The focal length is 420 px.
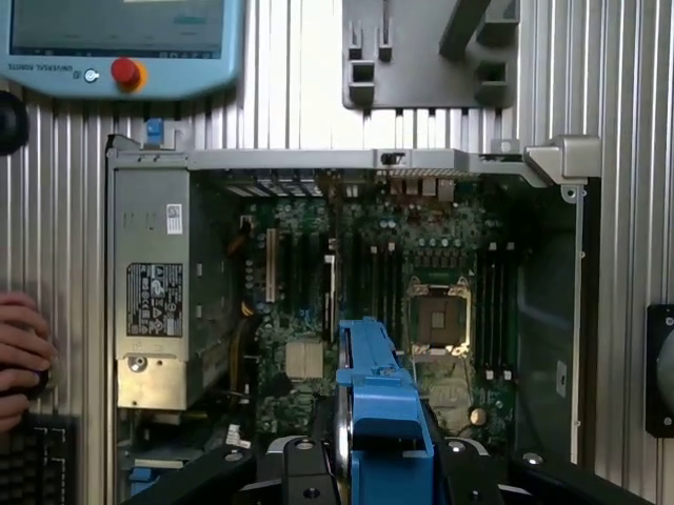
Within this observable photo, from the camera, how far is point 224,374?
0.463 m

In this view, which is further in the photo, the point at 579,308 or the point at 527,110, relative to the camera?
the point at 527,110

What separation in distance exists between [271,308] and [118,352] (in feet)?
0.597

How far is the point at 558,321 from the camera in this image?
380mm

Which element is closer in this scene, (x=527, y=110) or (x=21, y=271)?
(x=527, y=110)

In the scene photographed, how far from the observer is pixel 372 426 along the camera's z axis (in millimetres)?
100

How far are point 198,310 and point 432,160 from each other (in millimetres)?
246

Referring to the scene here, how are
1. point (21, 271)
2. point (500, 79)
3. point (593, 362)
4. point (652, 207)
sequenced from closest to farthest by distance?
point (593, 362) < point (500, 79) < point (652, 207) < point (21, 271)

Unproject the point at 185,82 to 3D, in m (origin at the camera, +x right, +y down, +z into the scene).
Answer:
(-0.174, -0.203, 0.477)

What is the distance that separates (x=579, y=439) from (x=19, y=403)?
0.596m

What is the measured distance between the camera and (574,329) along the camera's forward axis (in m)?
0.338

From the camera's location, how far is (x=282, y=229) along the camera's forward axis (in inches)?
19.66

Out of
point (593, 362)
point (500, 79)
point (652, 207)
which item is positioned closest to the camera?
point (593, 362)

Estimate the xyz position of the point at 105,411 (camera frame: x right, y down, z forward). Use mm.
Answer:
(-305, 205, 543)

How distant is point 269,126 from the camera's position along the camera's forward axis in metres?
0.512

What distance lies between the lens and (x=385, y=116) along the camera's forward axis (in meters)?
0.506

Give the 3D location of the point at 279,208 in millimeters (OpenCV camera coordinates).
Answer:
(-68, -59, 501)

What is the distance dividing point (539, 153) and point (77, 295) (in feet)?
1.849

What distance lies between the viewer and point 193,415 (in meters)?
0.437

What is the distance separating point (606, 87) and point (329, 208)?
0.364 meters

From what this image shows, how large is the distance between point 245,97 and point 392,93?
181mm

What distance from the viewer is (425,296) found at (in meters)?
0.491

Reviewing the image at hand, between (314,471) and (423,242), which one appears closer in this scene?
(314,471)
